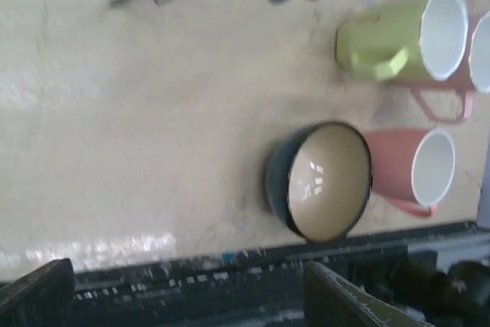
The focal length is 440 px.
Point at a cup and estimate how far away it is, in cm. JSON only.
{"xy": [411, 152], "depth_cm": 44.1}
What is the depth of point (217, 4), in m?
0.40
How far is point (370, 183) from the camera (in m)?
0.46
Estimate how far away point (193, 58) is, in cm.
39.6
